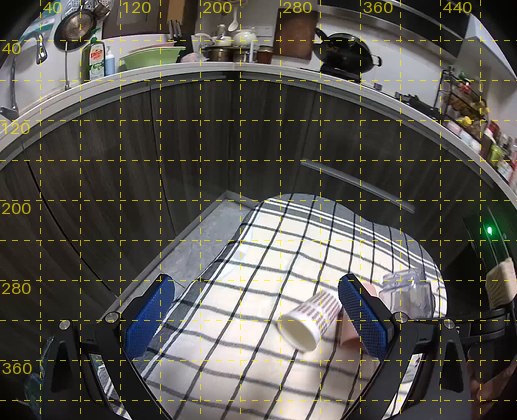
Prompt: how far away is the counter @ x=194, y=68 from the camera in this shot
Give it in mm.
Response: 506

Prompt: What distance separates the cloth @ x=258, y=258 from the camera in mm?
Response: 383

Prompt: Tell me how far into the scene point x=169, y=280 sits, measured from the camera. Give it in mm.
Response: 101

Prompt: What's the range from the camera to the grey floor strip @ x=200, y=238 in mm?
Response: 1021

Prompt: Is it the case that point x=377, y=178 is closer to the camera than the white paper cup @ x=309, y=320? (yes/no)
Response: no

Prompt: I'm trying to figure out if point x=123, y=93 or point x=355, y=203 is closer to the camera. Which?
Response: point x=123, y=93

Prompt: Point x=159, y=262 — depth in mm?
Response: 879

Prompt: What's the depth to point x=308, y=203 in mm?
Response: 528

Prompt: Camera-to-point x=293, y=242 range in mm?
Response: 422

